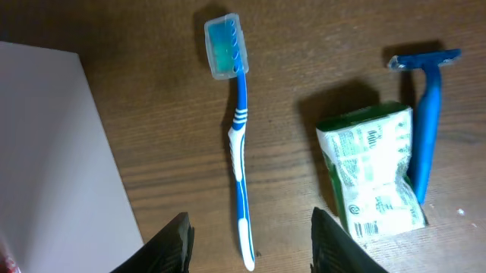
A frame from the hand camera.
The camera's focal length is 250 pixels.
With the green-and-white soap packet at pixel (x=372, y=178) as the reference, the blue toothbrush at pixel (x=239, y=144) lies to the left in the picture.
In the image, the blue razor at pixel (x=424, y=129) is, relative to the blue toothbrush at pixel (x=239, y=144), on the right.
Vertical direction of the blue razor at pixel (x=424, y=129) from the green-and-white soap packet at pixel (x=372, y=178) in the frame: up
